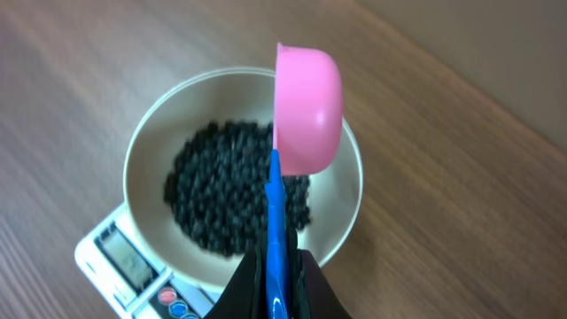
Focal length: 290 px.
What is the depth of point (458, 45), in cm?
37.3
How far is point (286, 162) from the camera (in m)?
0.15
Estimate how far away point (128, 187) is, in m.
0.19
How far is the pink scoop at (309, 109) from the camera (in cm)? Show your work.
True span: about 3.4 cm
Opposite edges: (275, 109), (342, 110)
Span in pixels = sqrt((342 - 275)^2 + (110 - 109)^2) = 67 px
Distance from the camera = focal length * true span / span in pixels = 290 * 3.4 / 67 = 14.7 cm
